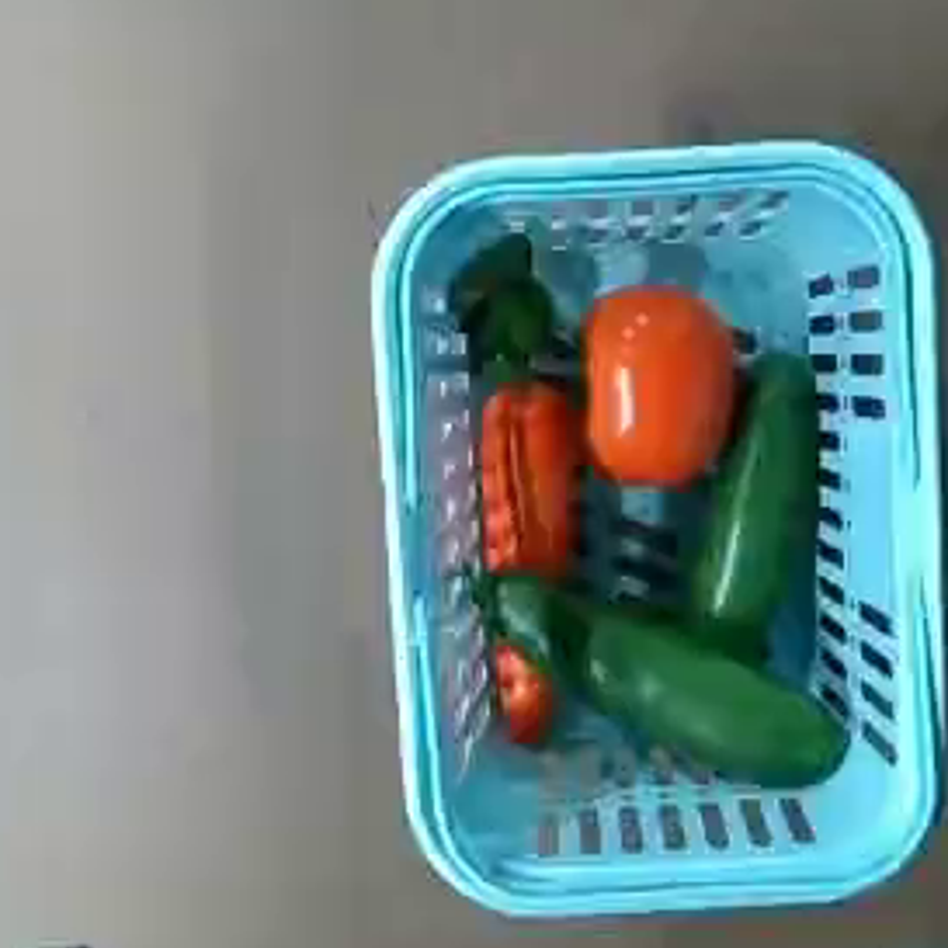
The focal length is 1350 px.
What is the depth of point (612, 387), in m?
0.552
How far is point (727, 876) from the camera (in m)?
0.493
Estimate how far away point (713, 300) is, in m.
0.624
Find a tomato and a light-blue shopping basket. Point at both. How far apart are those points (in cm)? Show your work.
Tomato: pixel (661, 380), depth ≈ 54.8 cm
Light-blue shopping basket: pixel (435, 824), depth ≈ 48.4 cm
Offset in the image plane ≈ 18.6 cm
Depth offset = 54.8 - 48.4 = 6.4 cm
Distance = sqrt(offset in the image plane^2 + depth offset^2) = sqrt(18.6^2 + 6.4^2) = 19.7 cm
